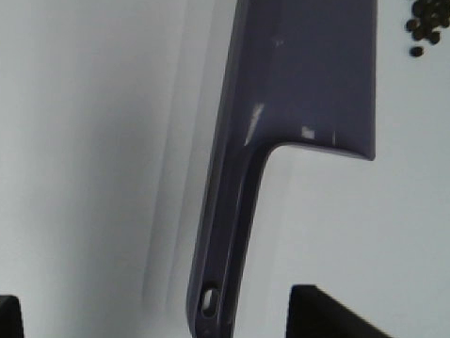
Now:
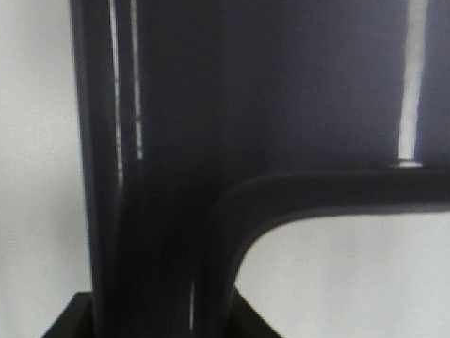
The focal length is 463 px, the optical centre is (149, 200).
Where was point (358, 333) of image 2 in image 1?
[328, 232]
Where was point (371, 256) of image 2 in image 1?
[340, 185]
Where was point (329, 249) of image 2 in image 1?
[318, 177]
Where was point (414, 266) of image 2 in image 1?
[361, 196]
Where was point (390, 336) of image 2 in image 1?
[345, 237]
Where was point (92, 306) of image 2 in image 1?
on the gripper
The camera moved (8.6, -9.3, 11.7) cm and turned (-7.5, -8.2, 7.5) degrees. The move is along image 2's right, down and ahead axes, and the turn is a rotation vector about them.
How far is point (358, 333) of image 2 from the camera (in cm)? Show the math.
In image 1: (328, 232)
Lens distortion: small
Corrected for the turn = (328, 232) rotated by (7.5, 8.2, -7.5) degrees = (409, 142)
Shift in y = 142 - 333 = -191 px
Pixels from centre = 142 - 200 = -58 px
Depth = (focal length * move down - pixels from centre * move ahead) / shift = (463 * (-9.3) - (-58) * 11.7) / (-191) = (-4305.9 - (-678.6)) / (-191) = -3627.3 / (-191) = 19.0 cm
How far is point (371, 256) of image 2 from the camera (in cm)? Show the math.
In image 1: (340, 185)
Lens distortion: small
Corrected for the turn = (340, 185) rotated by (7.5, 8.2, -7.5) degrees = (419, 88)
Shift in y = 88 - 256 = -168 px
Pixels from centre = 88 - 200 = -112 px
Depth = (focal length * move down - pixels from centre * move ahead) / shift = (463 * (-9.3) - (-112) * 11.7) / (-168) = (-4305.9 - (-1310.4)) / (-168) = -2995.5 / (-168) = 17.8 cm
